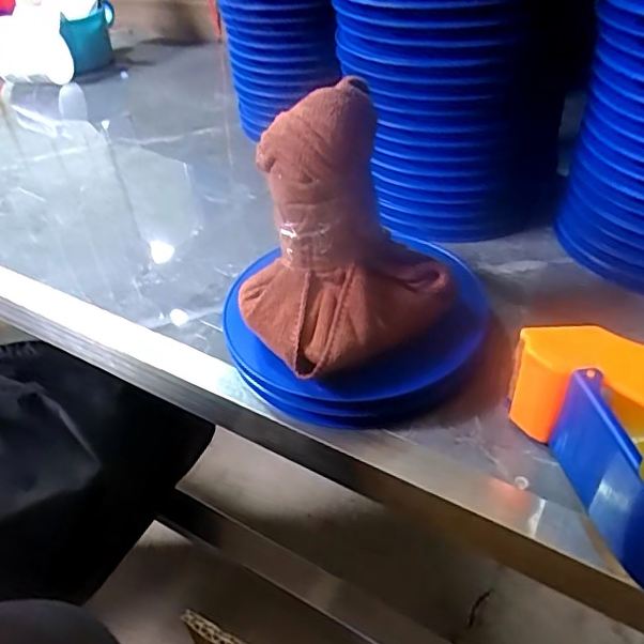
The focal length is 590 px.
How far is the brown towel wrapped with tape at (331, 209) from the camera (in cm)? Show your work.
Edges: (274, 118), (377, 354)
Actual size ~ 14.5 cm
Size in pixels = sqrt((377 - 274)**2 + (354 - 118)**2) = 257 px
Distance = focal length * actual size / size in pixels = 590 * 14.5 / 257 = 33.3 cm
